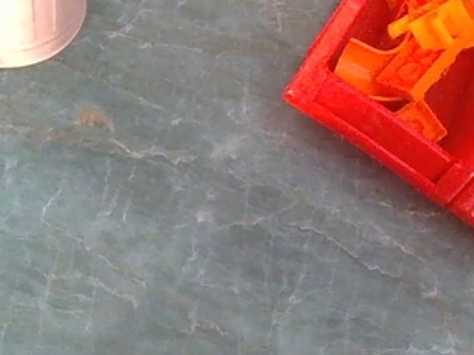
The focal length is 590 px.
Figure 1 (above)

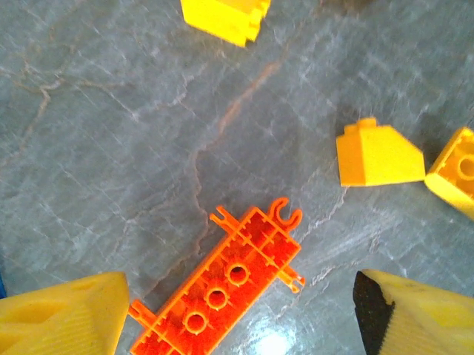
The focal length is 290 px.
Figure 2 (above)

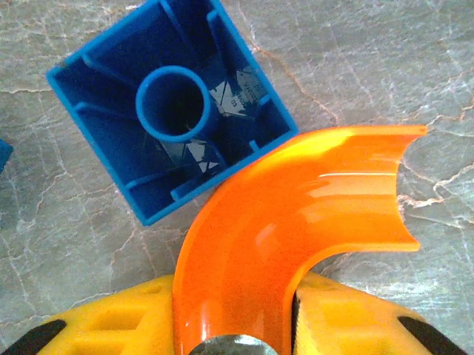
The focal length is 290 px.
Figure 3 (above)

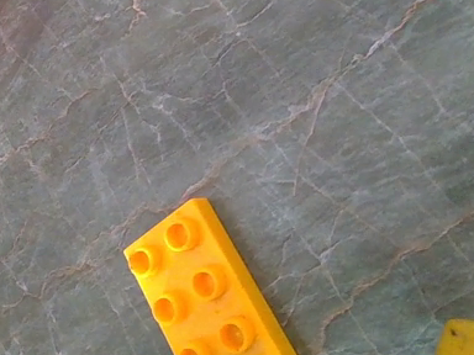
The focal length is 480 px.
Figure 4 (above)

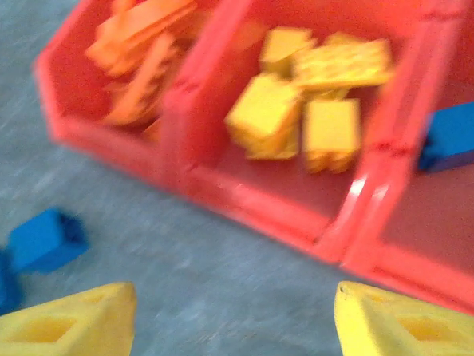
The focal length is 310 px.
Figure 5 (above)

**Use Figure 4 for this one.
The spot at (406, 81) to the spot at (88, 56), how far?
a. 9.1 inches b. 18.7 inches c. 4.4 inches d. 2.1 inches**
c

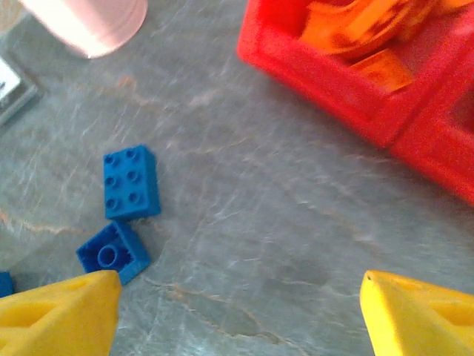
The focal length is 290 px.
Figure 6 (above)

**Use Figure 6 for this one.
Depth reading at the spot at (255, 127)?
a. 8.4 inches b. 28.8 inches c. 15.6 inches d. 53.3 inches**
a

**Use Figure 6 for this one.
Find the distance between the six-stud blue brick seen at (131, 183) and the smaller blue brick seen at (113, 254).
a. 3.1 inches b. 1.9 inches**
b

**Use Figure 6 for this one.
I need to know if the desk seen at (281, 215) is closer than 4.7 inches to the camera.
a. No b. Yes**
a

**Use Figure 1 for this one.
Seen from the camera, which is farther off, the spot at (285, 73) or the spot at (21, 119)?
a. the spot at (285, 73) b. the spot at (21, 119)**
a

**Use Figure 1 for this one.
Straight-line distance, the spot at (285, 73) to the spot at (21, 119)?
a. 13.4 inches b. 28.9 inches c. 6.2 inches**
c

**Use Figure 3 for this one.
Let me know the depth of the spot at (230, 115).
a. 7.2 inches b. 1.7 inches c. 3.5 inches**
c

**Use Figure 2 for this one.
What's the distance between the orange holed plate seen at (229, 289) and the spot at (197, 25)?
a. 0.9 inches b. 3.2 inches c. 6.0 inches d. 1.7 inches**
c

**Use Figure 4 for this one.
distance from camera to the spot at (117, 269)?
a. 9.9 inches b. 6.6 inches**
b

